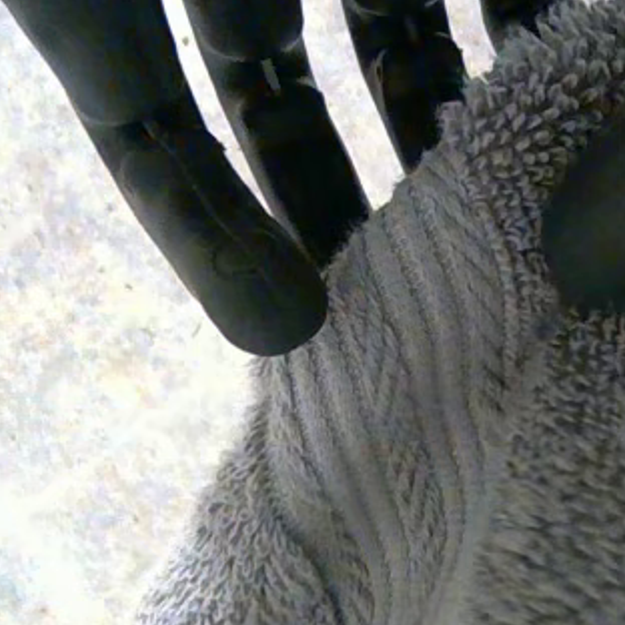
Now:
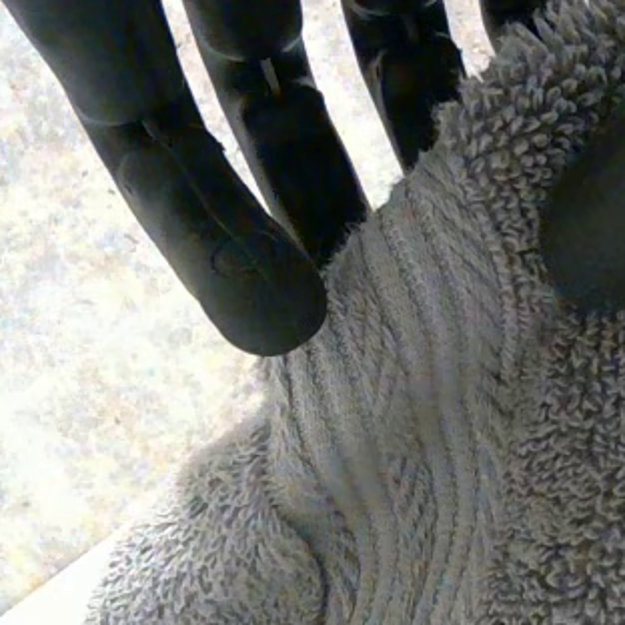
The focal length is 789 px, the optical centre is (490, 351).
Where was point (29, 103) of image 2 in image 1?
[46, 203]
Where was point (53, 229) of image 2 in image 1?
[70, 327]
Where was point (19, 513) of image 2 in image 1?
[36, 620]
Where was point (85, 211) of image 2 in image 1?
[102, 307]
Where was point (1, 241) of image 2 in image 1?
[17, 342]
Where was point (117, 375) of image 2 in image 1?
[135, 472]
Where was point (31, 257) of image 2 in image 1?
[47, 356]
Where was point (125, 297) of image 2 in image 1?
[142, 392]
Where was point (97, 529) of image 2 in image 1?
out of view
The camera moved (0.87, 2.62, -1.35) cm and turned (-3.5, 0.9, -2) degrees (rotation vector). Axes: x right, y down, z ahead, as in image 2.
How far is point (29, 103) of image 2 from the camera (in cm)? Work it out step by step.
Match in image 1: (46, 203)
Lens distortion: too large to triangulate
Depth: about 51.8 cm
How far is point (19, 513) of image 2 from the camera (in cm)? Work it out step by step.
Match in image 1: (36, 620)
Lens distortion: small
With the camera's turn undone = (36, 620) rotated by (3.5, -0.9, 2) degrees = (20, 554)
Shift in y = 554 - 513 = 41 px
Pixels from centre = 554 - 351 = 203 px
Depth = (focal length * move down - pixels from centre * move ahead) / shift = (789 * 2.62 - 203 * (-1.35)) / 41 = (2067.18 - (-274.05)) / 41 = 2341.23 / 41 = 57.1 cm
